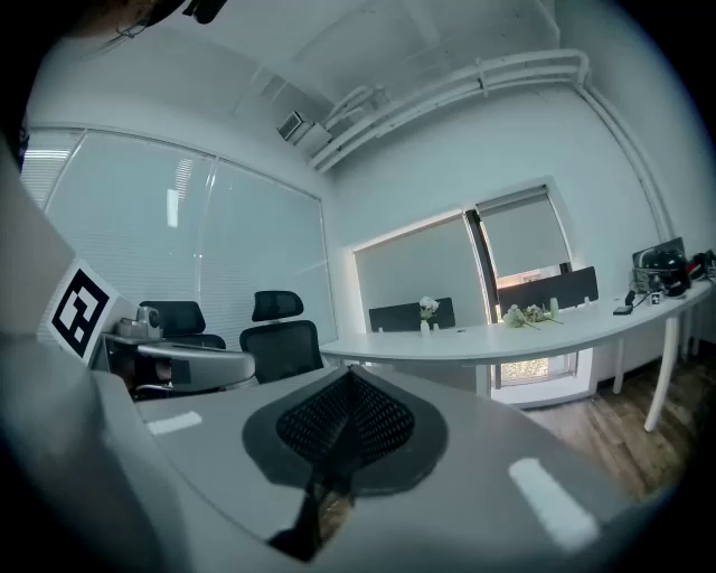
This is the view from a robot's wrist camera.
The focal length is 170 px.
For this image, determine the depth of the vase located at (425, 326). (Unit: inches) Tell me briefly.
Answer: Measured from the camera, the vase located at (425, 326) is 44.7 inches away.
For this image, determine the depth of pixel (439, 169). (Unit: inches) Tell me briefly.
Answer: Measured from the camera, pixel (439, 169) is 51.0 inches away.
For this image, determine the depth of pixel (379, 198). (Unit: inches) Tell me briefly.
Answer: Measured from the camera, pixel (379, 198) is 66.0 inches away.
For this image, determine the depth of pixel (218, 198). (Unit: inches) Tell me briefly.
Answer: Measured from the camera, pixel (218, 198) is 38.0 inches away.
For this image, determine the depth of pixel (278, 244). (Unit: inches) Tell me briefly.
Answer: Measured from the camera, pixel (278, 244) is 52.2 inches away.
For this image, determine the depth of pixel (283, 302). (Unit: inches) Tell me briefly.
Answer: Measured from the camera, pixel (283, 302) is 38.8 inches away.
